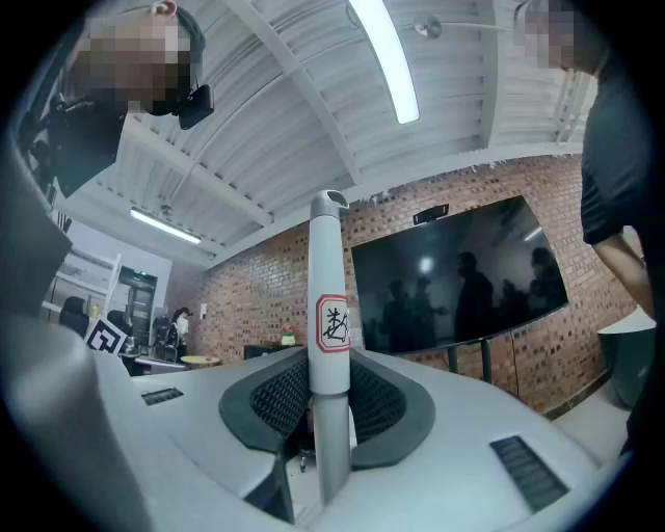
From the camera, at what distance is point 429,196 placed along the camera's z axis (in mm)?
1359

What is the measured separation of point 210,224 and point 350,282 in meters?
2.777

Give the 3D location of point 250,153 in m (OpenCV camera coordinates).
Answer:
(-0.944, -1.295, 1.454)

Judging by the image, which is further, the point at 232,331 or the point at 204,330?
the point at 204,330

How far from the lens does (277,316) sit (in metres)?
1.735

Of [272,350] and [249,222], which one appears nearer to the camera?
[272,350]

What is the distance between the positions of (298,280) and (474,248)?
1.605 m

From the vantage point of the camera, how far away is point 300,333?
60.49 inches

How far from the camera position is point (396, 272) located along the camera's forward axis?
0.914 m

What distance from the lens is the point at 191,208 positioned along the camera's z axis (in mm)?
1973

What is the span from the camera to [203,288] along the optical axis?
297.9 cm

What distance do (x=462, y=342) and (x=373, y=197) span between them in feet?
5.125

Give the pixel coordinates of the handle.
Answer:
(330, 311)

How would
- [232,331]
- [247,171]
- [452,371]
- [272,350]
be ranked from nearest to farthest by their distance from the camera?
[452,371] → [272,350] → [247,171] → [232,331]

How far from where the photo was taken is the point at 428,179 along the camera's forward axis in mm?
1415

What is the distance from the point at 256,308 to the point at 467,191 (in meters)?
2.787

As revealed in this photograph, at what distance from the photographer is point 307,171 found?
1.815 meters

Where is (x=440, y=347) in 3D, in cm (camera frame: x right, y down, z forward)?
(56.0, 42.8, 68.0)
